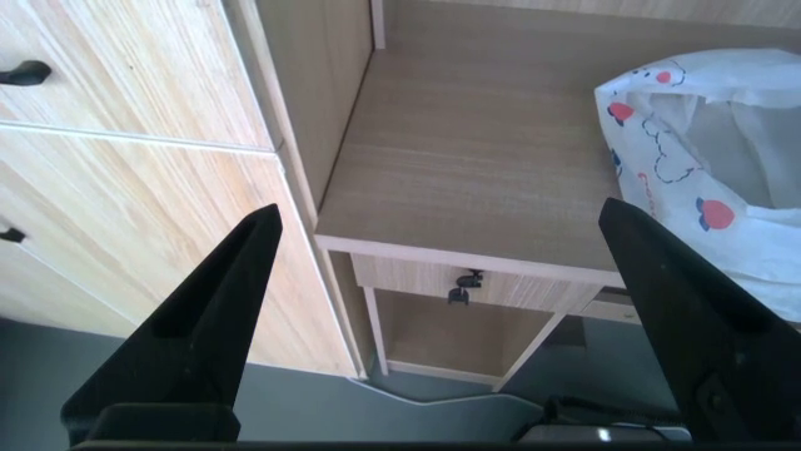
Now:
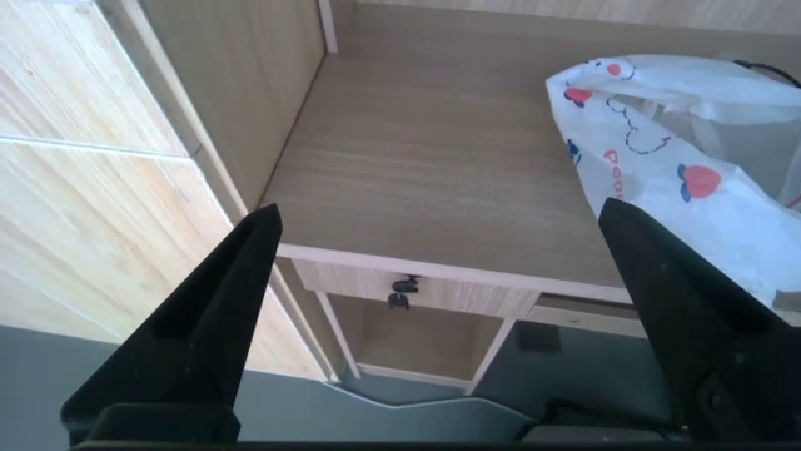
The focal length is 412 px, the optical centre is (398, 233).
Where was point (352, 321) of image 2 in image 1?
[387, 318]
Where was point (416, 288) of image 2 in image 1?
[479, 283]
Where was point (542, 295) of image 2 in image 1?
[604, 289]
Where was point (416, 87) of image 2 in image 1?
[467, 83]
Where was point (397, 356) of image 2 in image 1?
[427, 353]
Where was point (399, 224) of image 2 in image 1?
[466, 220]
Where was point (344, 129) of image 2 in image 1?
[400, 125]
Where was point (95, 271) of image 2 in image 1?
[143, 267]
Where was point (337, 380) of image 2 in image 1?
[365, 377]
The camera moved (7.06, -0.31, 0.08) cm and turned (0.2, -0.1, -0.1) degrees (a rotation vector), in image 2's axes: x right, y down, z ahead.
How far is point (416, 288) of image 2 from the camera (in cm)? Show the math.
In image 1: (479, 283)
Lens distortion: small
Corrected for the turn = (479, 283) rotated by (-0.2, 0.1, 0.1) degrees = (480, 285)
Shift in x = 480 - 416 = 64 px
Pixels from centre = 480 - 398 = 82 px
Depth = (focal length * move right - pixels from centre * move ahead) / shift = (412 * 7.06 - 82 * 0.08) / 64 = (2908.72 - 6.56) / 64 = 2902.16 / 64 = 45.3 cm
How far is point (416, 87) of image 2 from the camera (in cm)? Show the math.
In image 1: (467, 83)
Lens distortion: small
Corrected for the turn = (467, 83) rotated by (-0.2, 0.1, 0.1) degrees = (468, 85)
Shift in x = 468 - 416 = 52 px
Pixels from centre = 468 - 398 = 70 px
Depth = (focal length * move right - pixels from centre * move ahead) / shift = (412 * 7.06 - 70 * 0.08) / 52 = (2908.72 - 5.6) / 52 = 2903.12 / 52 = 55.8 cm
